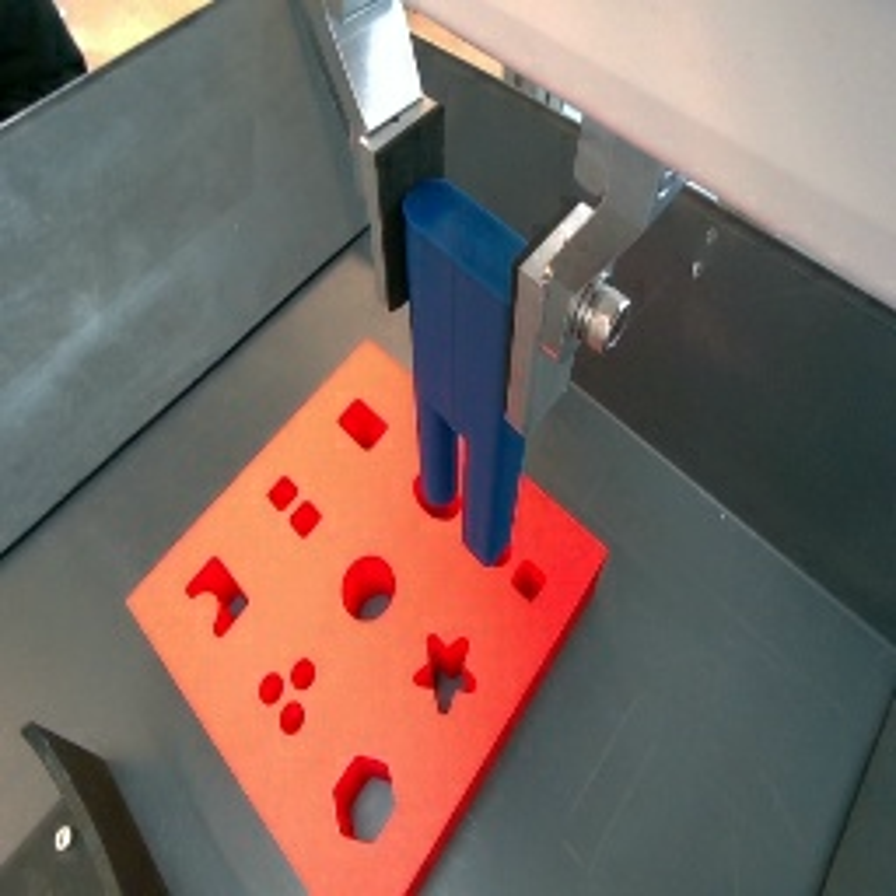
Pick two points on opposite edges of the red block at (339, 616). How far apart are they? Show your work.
Physical size ~ 22.8 cm
Opposite edges: (213, 505), (494, 752)
Apparent size = sqrt((494 - 213)**2 + (752 - 505)**2) = 374 px
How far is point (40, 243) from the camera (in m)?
0.446
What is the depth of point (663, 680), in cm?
36.5
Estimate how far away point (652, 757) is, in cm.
34.5
